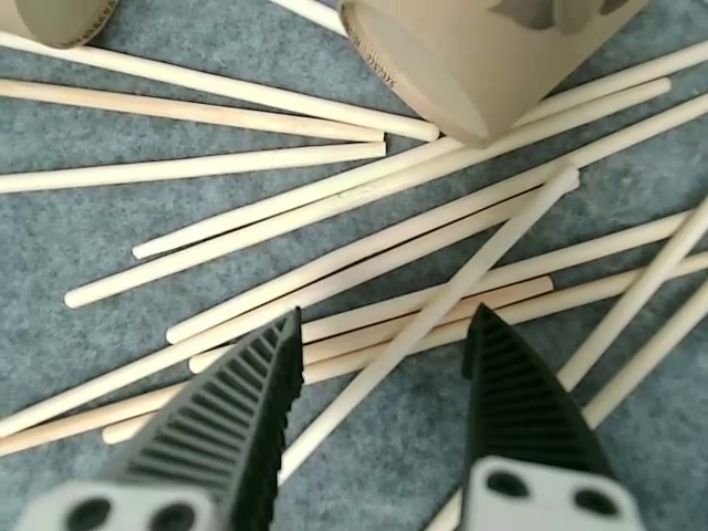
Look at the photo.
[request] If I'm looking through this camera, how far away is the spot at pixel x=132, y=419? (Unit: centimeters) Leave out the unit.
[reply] 14.2
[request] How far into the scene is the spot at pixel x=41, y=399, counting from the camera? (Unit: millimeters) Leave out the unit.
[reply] 150
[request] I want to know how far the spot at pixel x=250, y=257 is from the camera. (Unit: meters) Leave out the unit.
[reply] 0.145
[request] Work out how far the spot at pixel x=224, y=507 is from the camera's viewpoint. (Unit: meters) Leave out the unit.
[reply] 0.074
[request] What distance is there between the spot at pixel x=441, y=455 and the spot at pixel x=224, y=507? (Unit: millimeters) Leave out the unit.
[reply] 79
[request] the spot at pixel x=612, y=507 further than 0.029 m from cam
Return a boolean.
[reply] true
